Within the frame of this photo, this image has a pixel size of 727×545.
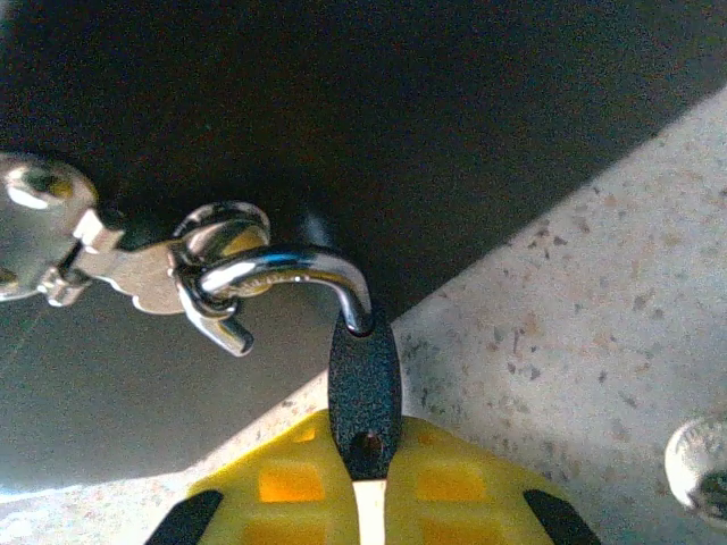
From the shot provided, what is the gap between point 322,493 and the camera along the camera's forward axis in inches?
2.54

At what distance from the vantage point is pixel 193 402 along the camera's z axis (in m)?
0.116

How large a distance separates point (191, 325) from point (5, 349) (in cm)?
3.2

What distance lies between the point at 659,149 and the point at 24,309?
0.114 meters

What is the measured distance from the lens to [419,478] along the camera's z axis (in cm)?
7.0

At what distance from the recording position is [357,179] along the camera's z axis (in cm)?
7.3

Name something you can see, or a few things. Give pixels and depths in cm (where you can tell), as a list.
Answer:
- padlock (364,380): 8.0 cm
- silvery hasp ring (216,244)
- painted box (398,114): 6.6 cm

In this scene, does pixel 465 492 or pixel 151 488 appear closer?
pixel 465 492

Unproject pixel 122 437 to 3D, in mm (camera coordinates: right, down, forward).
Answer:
(-67, 45, 122)

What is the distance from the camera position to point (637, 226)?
80mm

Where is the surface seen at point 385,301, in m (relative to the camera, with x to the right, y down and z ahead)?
(0.005, 0.006, 0.103)

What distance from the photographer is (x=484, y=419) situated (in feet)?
0.302

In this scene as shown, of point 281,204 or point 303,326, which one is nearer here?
point 281,204

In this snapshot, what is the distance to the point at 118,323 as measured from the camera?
8.3cm

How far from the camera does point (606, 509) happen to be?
76 millimetres

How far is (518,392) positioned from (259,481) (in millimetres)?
52

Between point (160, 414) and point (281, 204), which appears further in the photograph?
point (160, 414)
